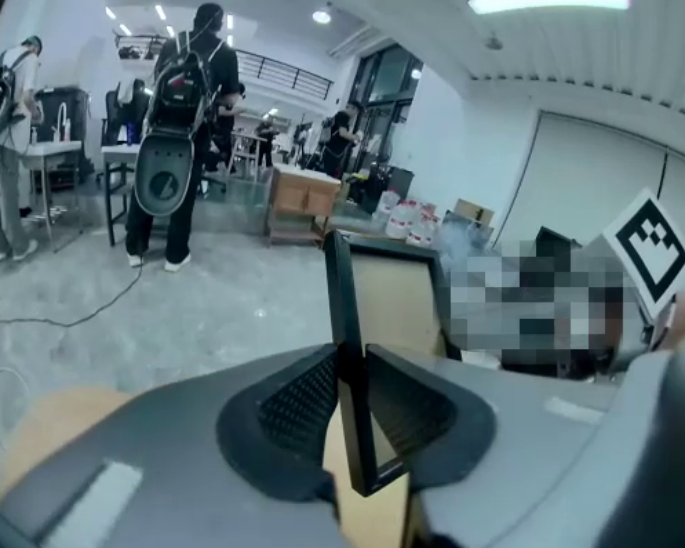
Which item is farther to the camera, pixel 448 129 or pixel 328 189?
pixel 448 129

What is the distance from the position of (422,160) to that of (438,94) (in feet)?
4.33

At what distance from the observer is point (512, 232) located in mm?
2342

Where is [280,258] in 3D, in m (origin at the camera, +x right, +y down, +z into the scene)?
(-0.579, -0.135, 1.900)

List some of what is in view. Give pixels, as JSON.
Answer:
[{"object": "backpack", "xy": [188, 62]}]

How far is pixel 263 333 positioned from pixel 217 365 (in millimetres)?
310

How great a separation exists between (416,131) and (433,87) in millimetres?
933

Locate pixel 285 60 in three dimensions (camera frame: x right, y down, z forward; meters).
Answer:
(-1.544, -5.289, 3.563)

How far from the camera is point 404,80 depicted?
3.29 meters

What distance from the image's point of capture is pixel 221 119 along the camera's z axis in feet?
7.96

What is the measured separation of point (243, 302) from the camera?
129.1 centimetres

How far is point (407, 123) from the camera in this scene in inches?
135.12

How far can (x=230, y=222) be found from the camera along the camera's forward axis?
2.02 m

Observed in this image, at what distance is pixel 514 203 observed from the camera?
7.347 ft

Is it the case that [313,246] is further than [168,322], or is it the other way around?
[313,246]

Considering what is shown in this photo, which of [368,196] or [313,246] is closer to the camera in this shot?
[313,246]

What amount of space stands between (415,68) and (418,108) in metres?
1.27

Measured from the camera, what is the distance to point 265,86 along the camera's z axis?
12.684 feet
